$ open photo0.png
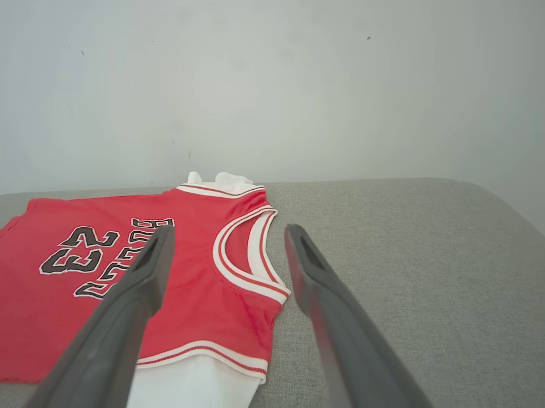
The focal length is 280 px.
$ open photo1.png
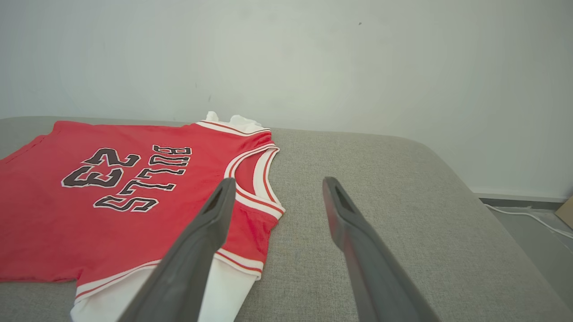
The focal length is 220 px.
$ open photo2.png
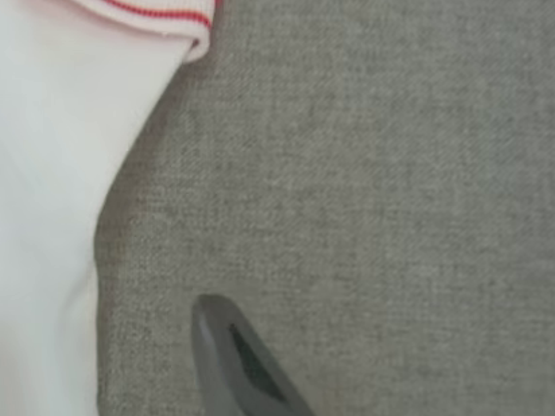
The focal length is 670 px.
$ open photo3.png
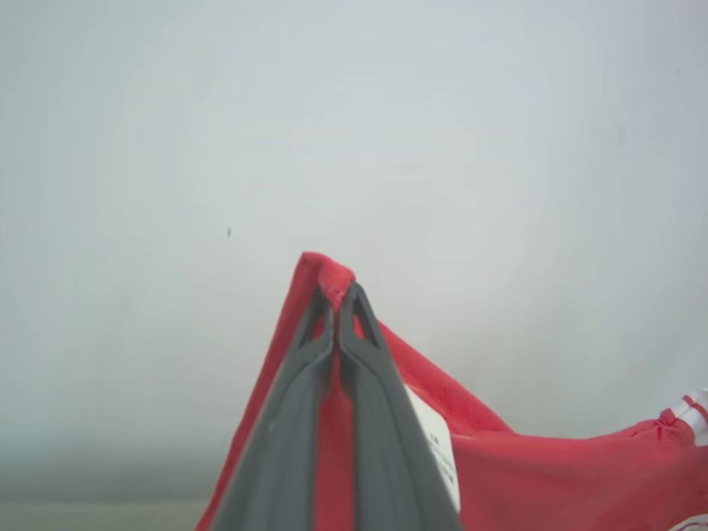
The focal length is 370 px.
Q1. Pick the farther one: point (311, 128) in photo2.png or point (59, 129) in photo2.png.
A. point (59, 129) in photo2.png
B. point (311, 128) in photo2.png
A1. B.

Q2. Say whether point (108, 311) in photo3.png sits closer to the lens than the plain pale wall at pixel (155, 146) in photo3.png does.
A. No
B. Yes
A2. A.

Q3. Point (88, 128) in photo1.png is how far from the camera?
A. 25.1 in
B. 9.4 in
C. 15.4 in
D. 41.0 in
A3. C.

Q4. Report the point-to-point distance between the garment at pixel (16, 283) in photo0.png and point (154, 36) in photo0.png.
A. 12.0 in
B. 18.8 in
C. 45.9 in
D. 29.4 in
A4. B.

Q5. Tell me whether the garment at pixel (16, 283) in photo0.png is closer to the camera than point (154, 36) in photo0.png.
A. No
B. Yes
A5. B.

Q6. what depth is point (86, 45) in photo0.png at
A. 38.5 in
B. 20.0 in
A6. B.

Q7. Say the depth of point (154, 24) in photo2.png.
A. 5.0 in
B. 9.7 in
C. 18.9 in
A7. A.

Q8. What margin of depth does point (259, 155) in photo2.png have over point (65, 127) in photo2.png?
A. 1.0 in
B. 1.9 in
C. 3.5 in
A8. A.

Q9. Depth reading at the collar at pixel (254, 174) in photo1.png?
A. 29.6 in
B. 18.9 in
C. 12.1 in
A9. C.

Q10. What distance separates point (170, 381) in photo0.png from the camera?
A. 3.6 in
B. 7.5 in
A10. B.

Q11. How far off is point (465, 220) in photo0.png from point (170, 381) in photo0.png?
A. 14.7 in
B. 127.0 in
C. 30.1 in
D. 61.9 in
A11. A.

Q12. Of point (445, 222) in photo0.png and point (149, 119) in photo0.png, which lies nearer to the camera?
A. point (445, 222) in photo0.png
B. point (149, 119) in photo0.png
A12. A.

